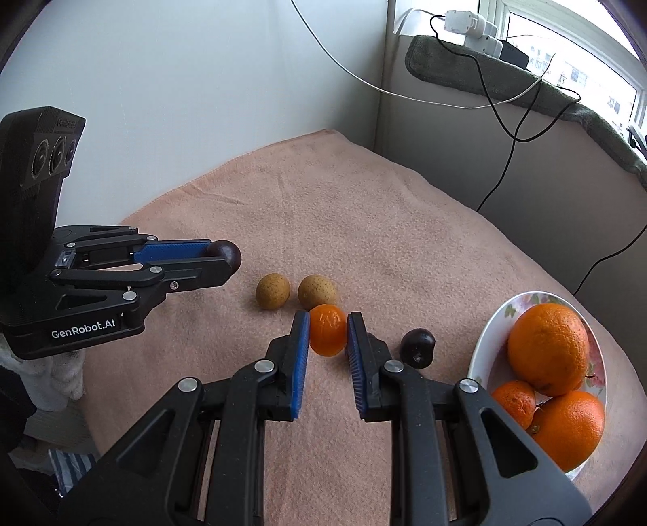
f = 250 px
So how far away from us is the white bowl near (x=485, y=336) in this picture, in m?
0.136 meters
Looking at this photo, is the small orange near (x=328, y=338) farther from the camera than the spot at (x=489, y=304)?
No
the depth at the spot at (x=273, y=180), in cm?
28.8 centimeters
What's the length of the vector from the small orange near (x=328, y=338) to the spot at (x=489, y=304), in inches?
6.1 inches
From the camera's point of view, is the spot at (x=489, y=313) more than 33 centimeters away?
No
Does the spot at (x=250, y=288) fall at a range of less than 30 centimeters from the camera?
Yes
